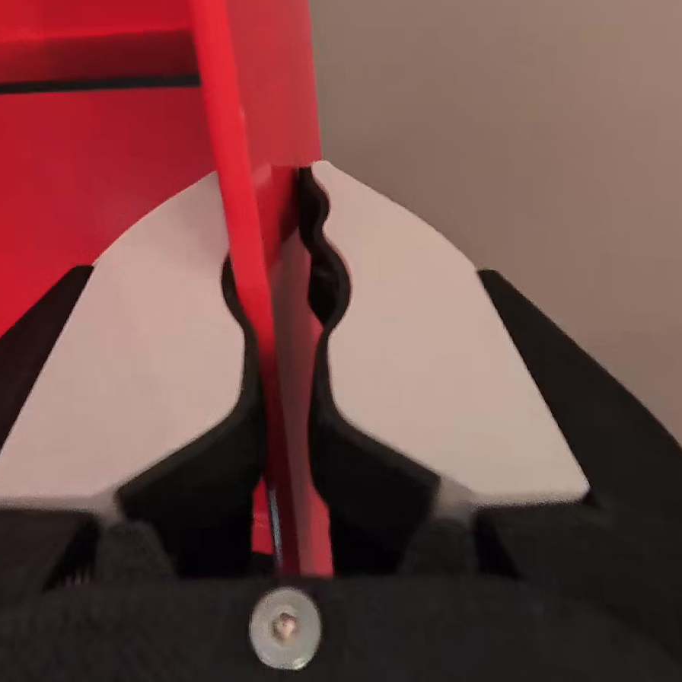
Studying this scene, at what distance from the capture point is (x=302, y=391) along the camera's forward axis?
5.00 inches

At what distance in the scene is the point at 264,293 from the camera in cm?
9.8

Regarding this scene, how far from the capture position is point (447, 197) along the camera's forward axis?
286 millimetres

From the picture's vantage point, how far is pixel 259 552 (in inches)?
8.73

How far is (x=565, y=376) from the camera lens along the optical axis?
0.08 metres

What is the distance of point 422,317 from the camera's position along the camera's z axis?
0.09m

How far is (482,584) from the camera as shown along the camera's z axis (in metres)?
0.06
